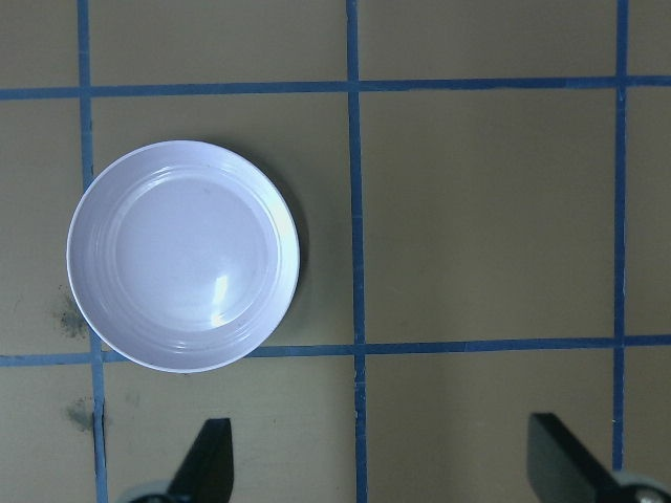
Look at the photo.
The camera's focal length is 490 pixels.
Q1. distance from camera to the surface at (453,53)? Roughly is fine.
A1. 437 millimetres

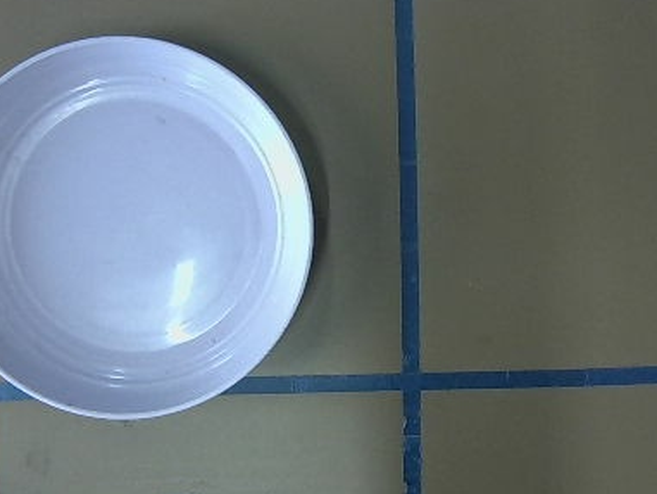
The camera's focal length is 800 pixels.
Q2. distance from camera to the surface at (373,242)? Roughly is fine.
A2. 442 millimetres

